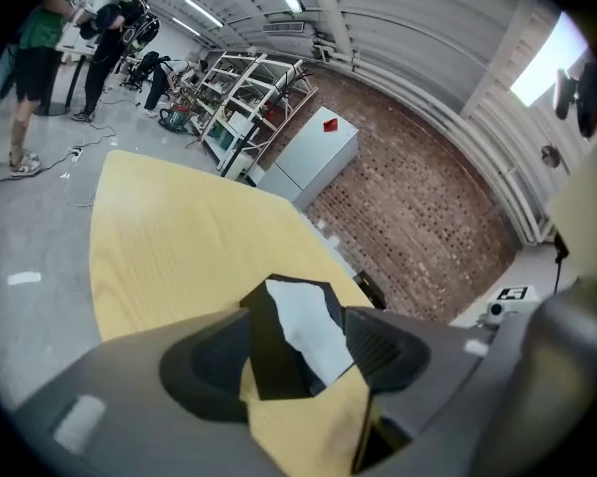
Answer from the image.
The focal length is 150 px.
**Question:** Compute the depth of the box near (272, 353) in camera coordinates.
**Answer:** Roughly 11.7 centimetres from the viewpoint.

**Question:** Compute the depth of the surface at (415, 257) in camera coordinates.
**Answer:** Roughly 159.2 centimetres from the viewpoint.

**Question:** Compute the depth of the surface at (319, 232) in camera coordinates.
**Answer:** Roughly 209.1 centimetres from the viewpoint.

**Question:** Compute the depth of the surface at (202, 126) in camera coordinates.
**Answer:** Roughly 230.1 centimetres from the viewpoint.

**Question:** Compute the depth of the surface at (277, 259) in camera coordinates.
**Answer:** Roughly 30.9 centimetres from the viewpoint.

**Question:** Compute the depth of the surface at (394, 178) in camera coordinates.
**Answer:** Roughly 161.3 centimetres from the viewpoint.

